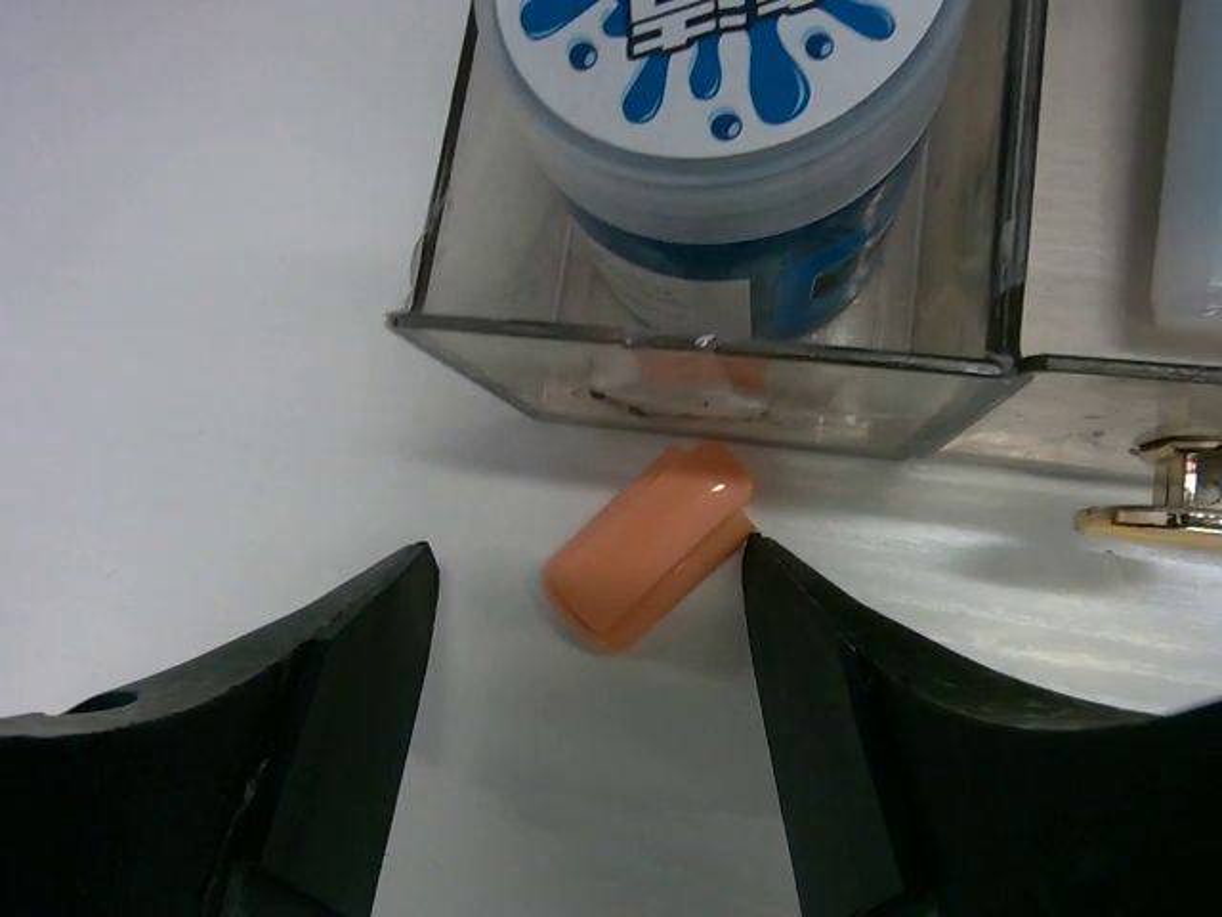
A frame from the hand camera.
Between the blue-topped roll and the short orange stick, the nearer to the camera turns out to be the blue-topped roll.
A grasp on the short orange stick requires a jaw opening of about 2 centimetres.
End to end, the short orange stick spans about 4 centimetres.
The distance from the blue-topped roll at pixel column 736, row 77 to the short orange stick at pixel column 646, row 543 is 8 centimetres.
